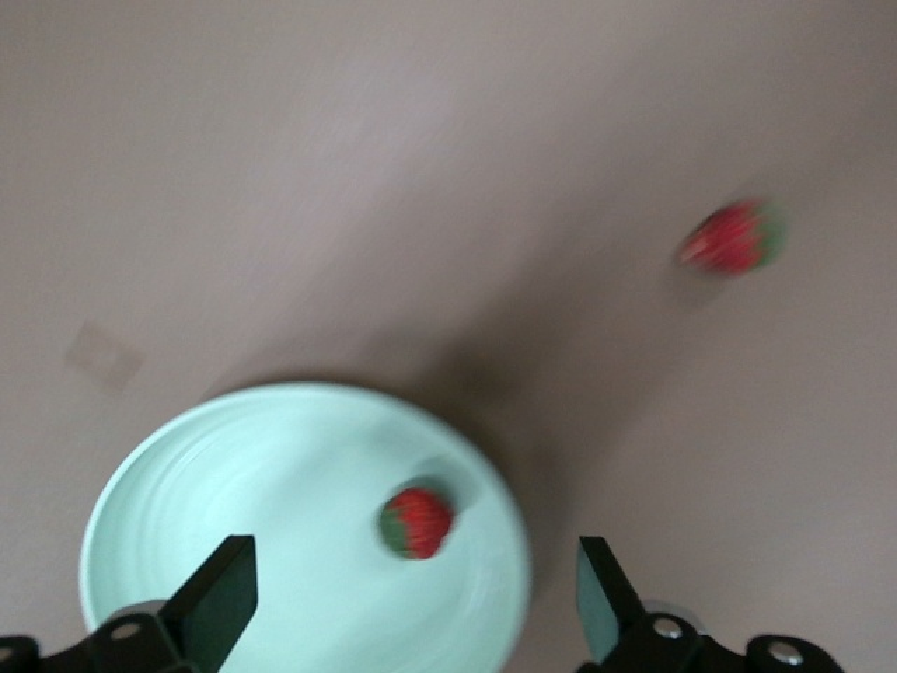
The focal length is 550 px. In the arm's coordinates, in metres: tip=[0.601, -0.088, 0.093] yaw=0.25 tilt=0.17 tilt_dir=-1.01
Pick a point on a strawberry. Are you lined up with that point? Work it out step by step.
Strawberry: at (415, 519)
Where the gripper would land: (419, 436)
Error right in the image ≈ -0.003 m
Error up in the image ≈ -0.028 m
Image right, in the arm's axes = (cos(yaw), sin(yaw)) = (cos(0.25), sin(0.25)) = (0.969, 0.247)
Image up, in the arm's axes = (-sin(yaw), cos(yaw)) = (-0.247, 0.969)
Move = error right * image right + error up * image up = -0.003 * (0.969, 0.247) + (-0.028) * (-0.247, 0.969) = (0.004, -0.028) m
Goal = tip + move = (0.601, -0.088) + (0.004, -0.028) = (0.605, -0.116) m
Length of the move = sqrt(0.004^2 + (-0.028)^2) = 0.028 m
Lined up (within 0.02 m)? 0.028 >= 0.02, so no
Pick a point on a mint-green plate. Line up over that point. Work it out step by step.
Mint-green plate: at (295, 466)
Where the gripper would land: (419, 436)
Error right in the image ≈ -0.060 m
Error up in the image ≈ -0.018 m
Image right, in the arm's axes = (cos(yaw), sin(yaw)) = (cos(0.25), sin(0.25)) = (0.969, 0.247)
Image up, in the arm's axes = (-sin(yaw), cos(yaw)) = (-0.247, 0.969)
Move = error right * image right + error up * image up = -0.060 * (0.969, 0.247) + (-0.018) * (-0.247, 0.969) = (-0.054, -0.032) m
Goal = tip + move = (0.601, -0.088) + (-0.054, -0.032) = (0.547, -0.120) m
Length of the move = sqrt((-0.054)^2 + (-0.032)^2) = 0.063 m
Lined up before the move (within 0.02 m)? 0.063 >= 0.02, so no
